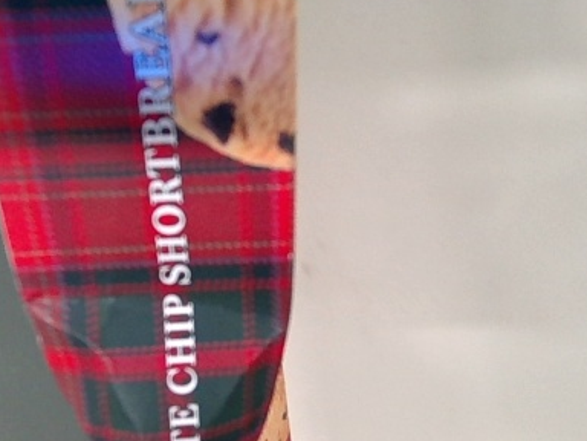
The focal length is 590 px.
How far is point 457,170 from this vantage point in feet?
0.842

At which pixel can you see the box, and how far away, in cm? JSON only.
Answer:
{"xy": [155, 271], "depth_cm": 8.0}

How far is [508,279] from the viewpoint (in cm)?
27.6

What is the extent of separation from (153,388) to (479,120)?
200mm

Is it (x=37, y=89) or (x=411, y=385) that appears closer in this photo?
(x=37, y=89)

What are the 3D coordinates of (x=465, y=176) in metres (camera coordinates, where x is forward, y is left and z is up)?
(0.258, -0.072, 0.018)

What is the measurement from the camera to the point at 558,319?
282mm

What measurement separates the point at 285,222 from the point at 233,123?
0.050 ft

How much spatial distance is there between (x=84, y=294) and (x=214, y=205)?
0.022m

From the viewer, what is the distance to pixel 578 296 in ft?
0.911

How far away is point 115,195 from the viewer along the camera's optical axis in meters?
0.078

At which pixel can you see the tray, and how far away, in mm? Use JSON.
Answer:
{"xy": [503, 210], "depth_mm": 263}

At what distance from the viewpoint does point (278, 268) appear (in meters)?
0.084

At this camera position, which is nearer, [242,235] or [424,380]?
[242,235]

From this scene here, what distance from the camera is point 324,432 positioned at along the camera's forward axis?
311 mm

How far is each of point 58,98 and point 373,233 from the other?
0.678ft

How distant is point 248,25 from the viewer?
7.6 cm

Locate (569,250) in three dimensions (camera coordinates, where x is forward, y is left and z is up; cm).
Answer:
(27.0, -12.1, -1.4)

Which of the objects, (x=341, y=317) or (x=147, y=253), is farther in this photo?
(x=341, y=317)
